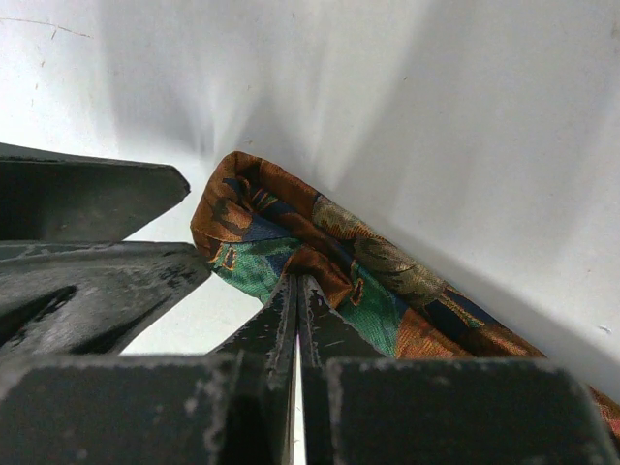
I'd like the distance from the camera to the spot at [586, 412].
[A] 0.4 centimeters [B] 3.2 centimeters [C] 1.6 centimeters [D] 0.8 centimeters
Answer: B
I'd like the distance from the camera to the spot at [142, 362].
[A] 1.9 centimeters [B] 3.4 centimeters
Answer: B
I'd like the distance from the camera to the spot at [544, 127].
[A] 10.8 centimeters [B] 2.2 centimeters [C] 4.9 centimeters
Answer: A
